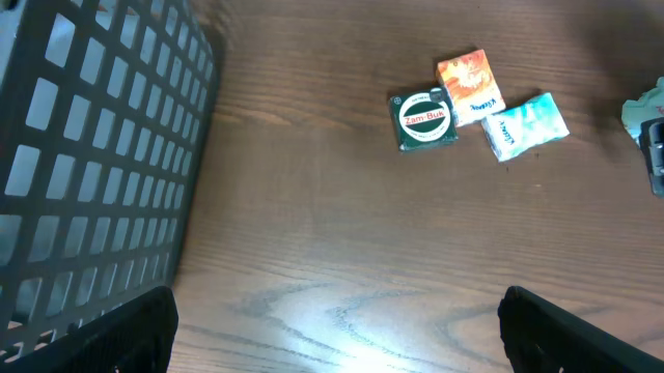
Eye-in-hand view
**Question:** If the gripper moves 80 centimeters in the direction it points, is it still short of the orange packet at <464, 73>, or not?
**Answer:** Nope

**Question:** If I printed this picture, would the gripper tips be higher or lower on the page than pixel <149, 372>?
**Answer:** Higher

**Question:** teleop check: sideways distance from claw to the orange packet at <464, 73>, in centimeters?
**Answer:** Right: 14.3 centimeters

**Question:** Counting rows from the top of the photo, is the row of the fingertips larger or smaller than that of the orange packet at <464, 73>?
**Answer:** Larger

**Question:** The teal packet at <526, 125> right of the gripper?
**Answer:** Yep

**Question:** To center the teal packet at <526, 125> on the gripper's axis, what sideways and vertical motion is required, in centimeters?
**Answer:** Right: 20.3 centimeters, down: 2.5 centimeters

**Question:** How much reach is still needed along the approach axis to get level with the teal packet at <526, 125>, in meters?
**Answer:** 0.277 meters

